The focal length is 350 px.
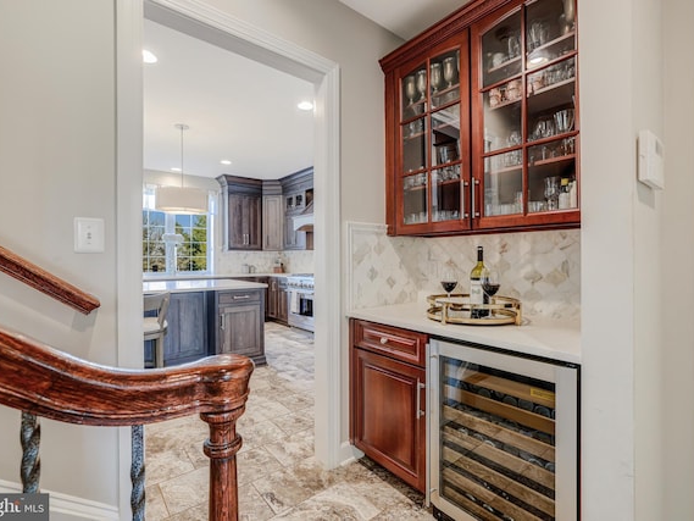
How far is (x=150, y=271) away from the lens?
6165 millimetres

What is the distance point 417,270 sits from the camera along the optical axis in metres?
2.57

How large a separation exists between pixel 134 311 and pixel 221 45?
53.0 inches

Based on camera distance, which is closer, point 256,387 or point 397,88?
point 397,88

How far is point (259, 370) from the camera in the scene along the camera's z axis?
3.92 meters

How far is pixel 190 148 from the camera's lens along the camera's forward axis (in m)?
4.98

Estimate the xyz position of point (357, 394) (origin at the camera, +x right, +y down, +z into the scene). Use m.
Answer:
(0.07, 0.81, 2.11)

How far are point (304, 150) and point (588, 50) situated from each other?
4.31 metres

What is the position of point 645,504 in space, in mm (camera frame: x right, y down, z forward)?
(947, 772, 1086)

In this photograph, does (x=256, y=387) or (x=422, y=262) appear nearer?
(x=422, y=262)

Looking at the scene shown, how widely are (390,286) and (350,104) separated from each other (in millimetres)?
1194

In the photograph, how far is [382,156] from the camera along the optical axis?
234 cm

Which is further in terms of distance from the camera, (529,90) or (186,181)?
(186,181)

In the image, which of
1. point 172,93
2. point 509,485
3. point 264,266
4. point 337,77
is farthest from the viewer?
point 264,266

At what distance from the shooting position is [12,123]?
3.96ft

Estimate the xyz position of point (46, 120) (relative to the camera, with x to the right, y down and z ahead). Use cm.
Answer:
(-106, -50, 126)

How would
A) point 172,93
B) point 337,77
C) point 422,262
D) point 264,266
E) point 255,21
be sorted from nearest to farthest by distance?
point 255,21 → point 337,77 → point 422,262 → point 172,93 → point 264,266

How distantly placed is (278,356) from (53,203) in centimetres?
352

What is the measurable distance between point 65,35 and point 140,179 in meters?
0.54

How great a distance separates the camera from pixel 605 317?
1.07m

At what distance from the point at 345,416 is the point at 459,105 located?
193cm

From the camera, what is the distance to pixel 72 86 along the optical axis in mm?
1301

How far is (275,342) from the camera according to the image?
525cm
